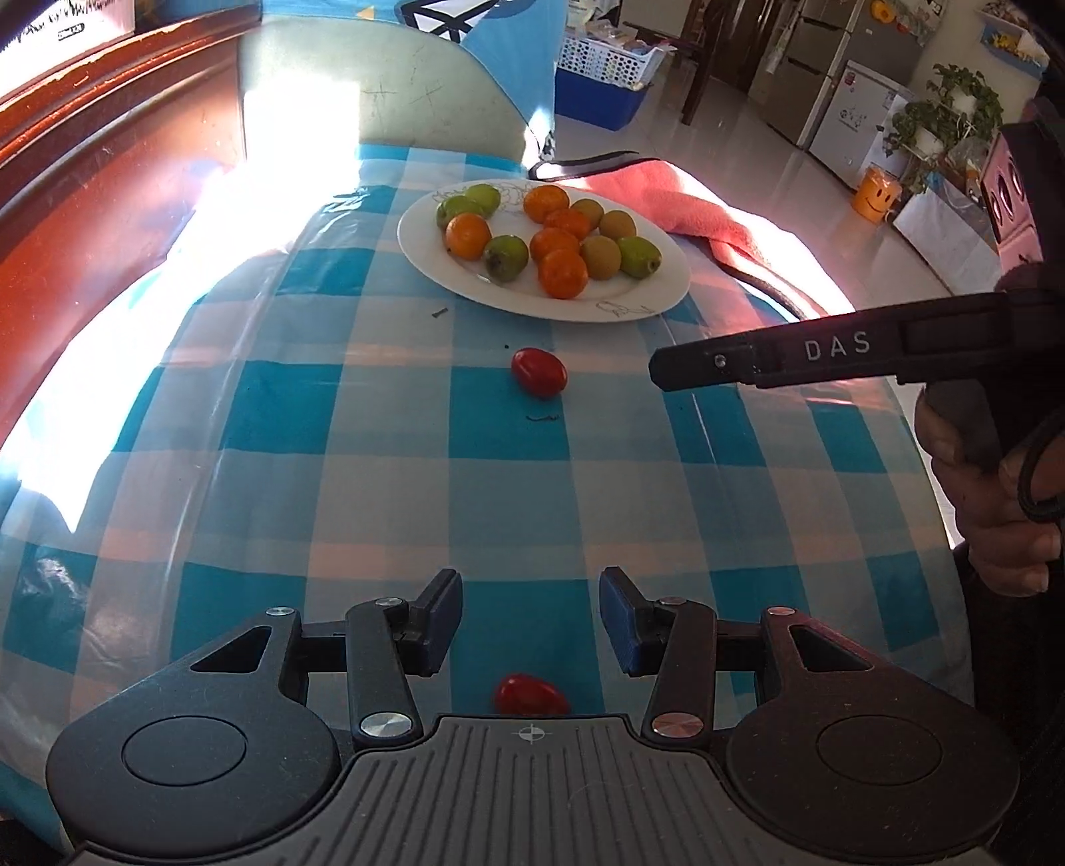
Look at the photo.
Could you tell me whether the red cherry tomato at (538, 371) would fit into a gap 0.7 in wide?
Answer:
No
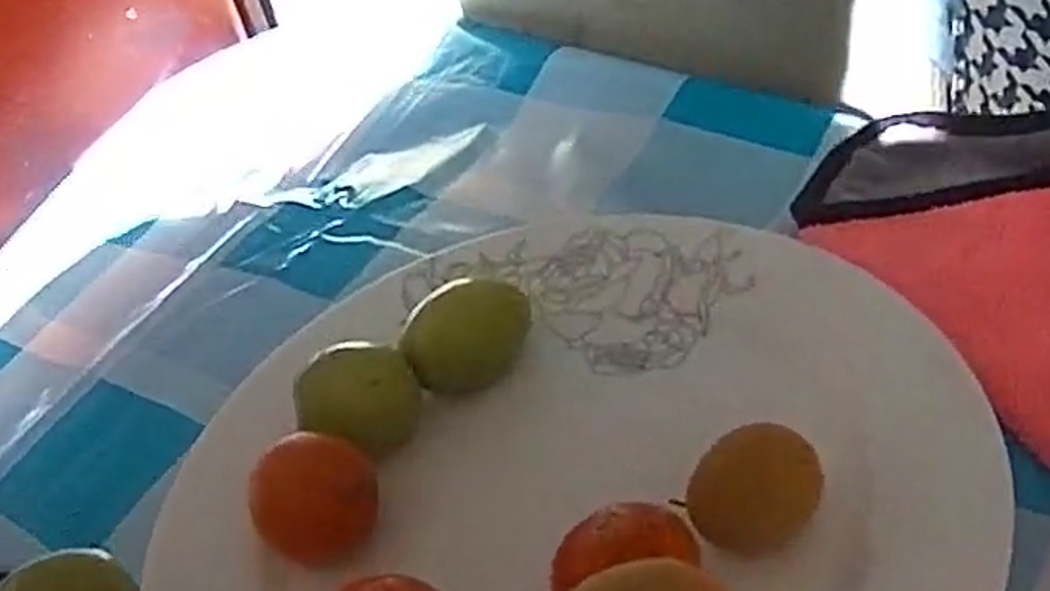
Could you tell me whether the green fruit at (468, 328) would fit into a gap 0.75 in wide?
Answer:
No
